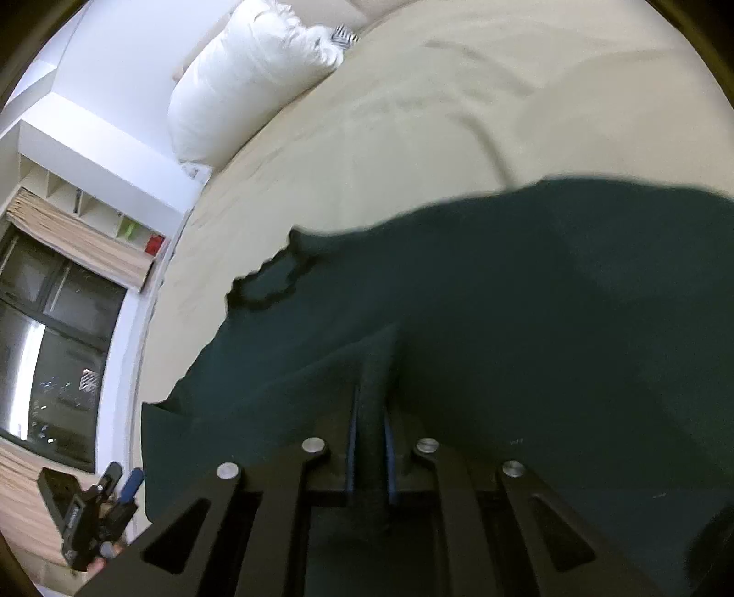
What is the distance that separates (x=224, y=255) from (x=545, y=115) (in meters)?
0.429

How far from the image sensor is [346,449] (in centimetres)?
7.9

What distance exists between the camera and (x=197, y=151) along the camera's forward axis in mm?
734

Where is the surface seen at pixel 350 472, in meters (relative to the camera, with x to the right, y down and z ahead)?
(-0.005, 0.042, 0.070)

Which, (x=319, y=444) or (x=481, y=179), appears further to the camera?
(x=481, y=179)

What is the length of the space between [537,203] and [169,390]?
0.501 metres

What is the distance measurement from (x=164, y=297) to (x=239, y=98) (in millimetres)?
647

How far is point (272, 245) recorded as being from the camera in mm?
288

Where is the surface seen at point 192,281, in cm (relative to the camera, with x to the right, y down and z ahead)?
(-33.2, -7.3, 45.9)

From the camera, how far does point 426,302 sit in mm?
129

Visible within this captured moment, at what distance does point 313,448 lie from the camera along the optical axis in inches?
3.00

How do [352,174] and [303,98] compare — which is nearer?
[352,174]

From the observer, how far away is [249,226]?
0.363 metres

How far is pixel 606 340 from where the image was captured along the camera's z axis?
0.076 m

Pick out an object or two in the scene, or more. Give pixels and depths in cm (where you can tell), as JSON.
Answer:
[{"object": "garment", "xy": [528, 299], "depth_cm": 10.1}, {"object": "dark window", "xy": [51, 349]}]

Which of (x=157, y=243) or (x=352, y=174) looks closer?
(x=352, y=174)

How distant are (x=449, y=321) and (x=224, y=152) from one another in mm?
1043

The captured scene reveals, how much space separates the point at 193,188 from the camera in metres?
1.530
